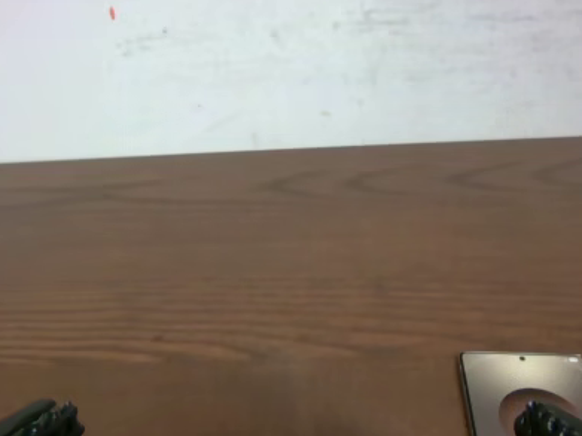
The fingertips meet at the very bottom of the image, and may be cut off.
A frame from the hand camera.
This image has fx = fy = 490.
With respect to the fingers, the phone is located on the right.
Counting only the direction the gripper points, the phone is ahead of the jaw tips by 15.7 cm.
